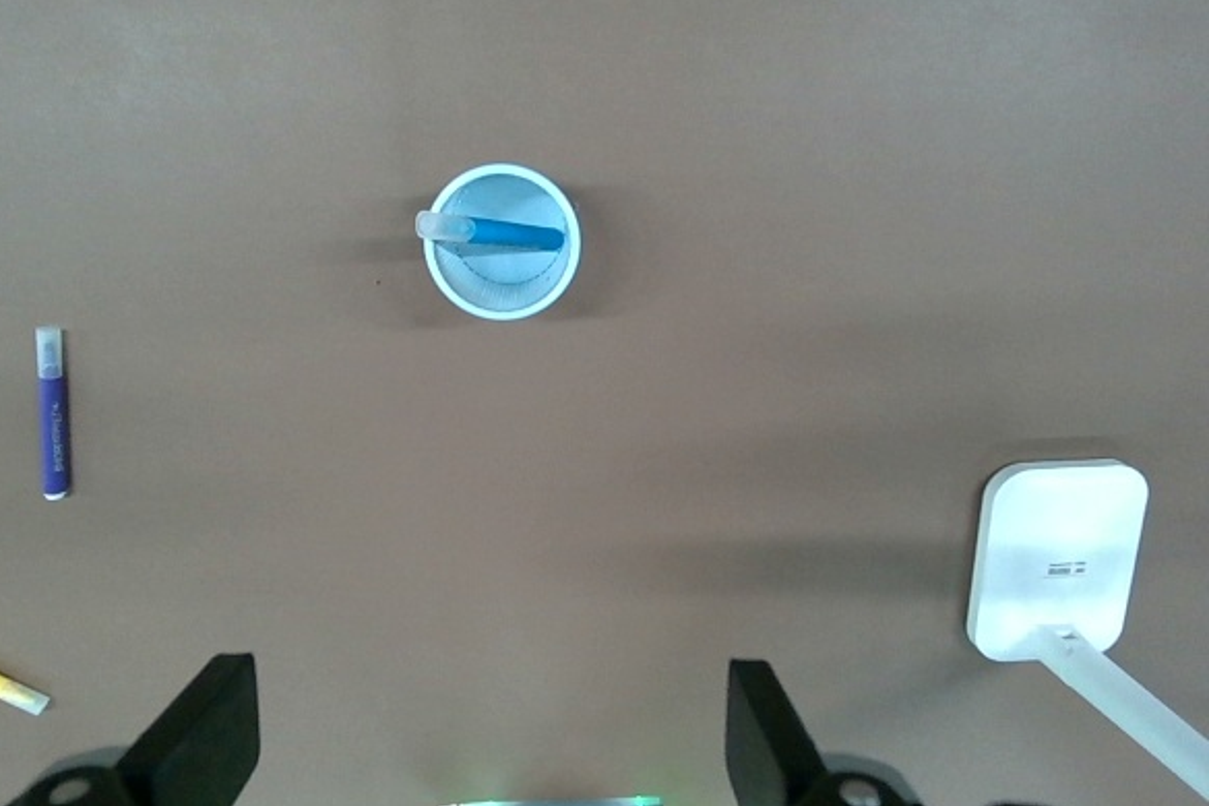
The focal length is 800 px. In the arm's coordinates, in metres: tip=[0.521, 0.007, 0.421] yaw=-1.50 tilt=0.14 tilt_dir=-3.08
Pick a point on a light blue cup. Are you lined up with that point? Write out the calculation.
Light blue cup: at (494, 282)
Going straight down, the gripper lands at: (532, 319)
Offset right in the picture ≈ -0.025 m
Offset up in the picture ≈ 0.029 m
Picture right, in the arm's axes = (cos(yaw), sin(yaw)) = (cos(-1.50), sin(-1.50)) = (0.071, -0.997)
Picture up, in the arm's axes = (-sin(yaw), cos(yaw)) = (0.997, 0.071)
Move = offset right × picture right + offset up × picture up = -0.025 × (0.071, -0.997) + 0.029 × (0.997, 0.071) = (0.027, 0.027) m
Target = tip + move = (0.521, 0.007) + (0.027, 0.027) = (0.548, 0.034) m
Distance to move = √(0.027² + 0.027²) = 0.038 m
Lined up (within 0.02 m)? 0.038 ≥ 0.02, so no
